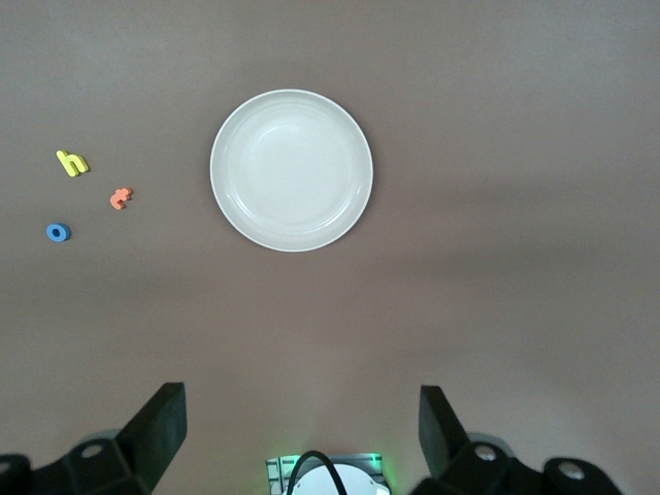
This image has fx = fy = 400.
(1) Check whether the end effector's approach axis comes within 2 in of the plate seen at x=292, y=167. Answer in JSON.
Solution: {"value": false}
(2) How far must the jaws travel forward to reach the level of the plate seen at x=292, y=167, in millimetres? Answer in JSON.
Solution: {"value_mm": 356}
